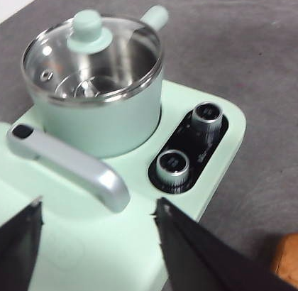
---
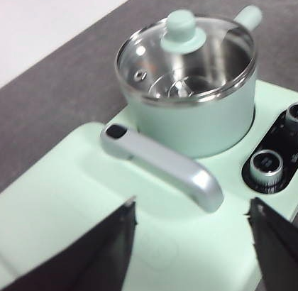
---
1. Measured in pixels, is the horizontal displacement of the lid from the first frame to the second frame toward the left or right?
Right
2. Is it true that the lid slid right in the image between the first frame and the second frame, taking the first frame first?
Yes
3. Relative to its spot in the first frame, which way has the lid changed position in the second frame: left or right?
Right
